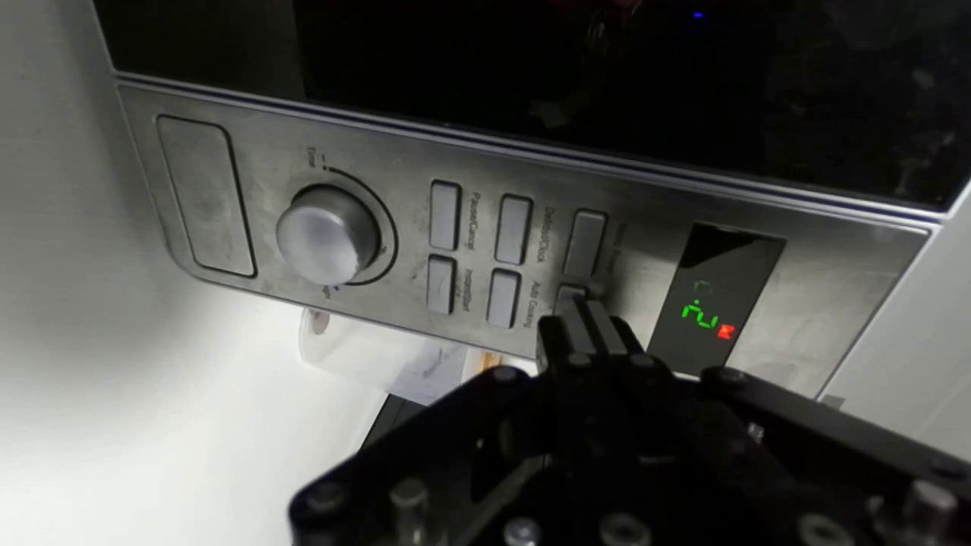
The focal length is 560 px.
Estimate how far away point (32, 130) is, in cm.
17.5
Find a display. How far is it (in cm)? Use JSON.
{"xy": [730, 258], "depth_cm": 15.2}
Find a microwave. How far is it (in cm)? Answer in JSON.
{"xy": [436, 164], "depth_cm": 15.9}
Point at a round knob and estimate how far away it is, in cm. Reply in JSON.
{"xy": [328, 232], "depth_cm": 17.2}
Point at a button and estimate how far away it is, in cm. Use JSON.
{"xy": [517, 205], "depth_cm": 16.0}
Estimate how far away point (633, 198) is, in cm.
15.0
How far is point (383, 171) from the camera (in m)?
0.165
